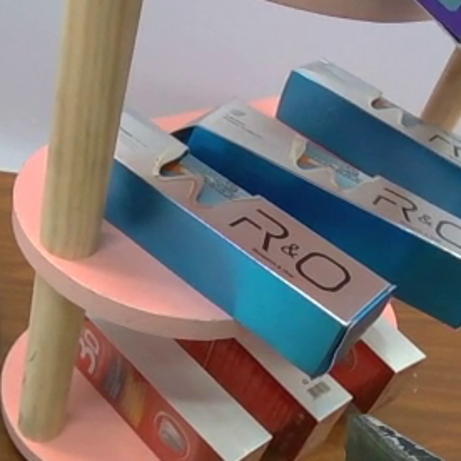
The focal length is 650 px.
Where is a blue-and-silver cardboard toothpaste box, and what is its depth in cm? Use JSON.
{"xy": [284, 283], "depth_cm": 29.2}
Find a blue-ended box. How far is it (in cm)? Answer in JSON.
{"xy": [326, 104], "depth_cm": 46.5}
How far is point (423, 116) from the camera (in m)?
0.542
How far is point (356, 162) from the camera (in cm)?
47.0
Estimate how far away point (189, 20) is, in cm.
65.1
